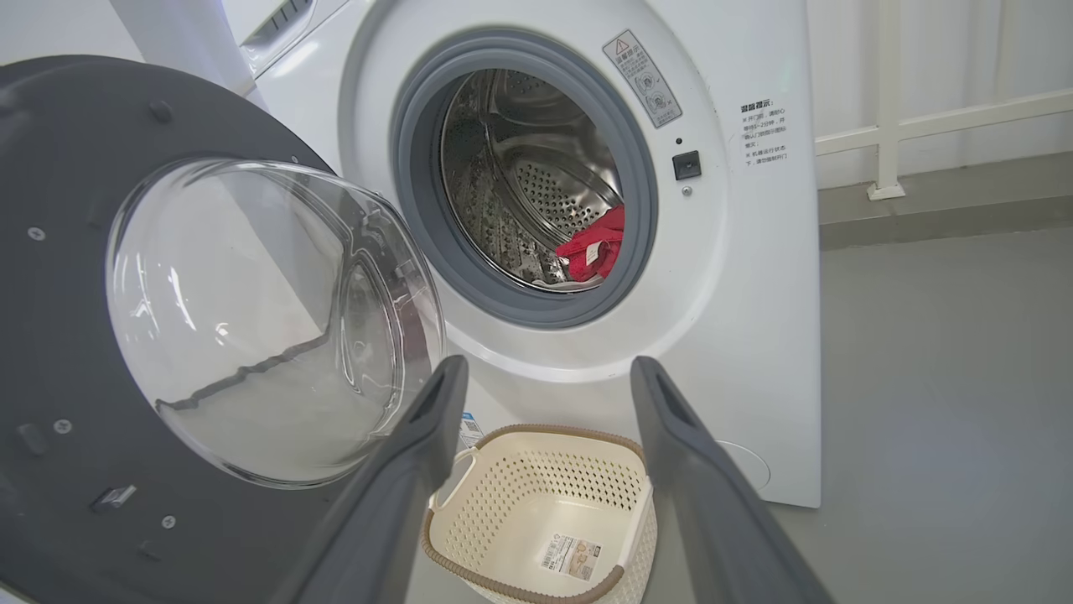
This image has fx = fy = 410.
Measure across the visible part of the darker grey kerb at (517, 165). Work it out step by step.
Actual size ≈ 31.5 cm
Edges: (451, 39), (596, 316)
Size in pixels = √((596 - 451)² + (316 - 39)²) = 313 px
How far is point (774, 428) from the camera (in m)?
0.42
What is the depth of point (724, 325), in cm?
38.4
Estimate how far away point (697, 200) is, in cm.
35.2
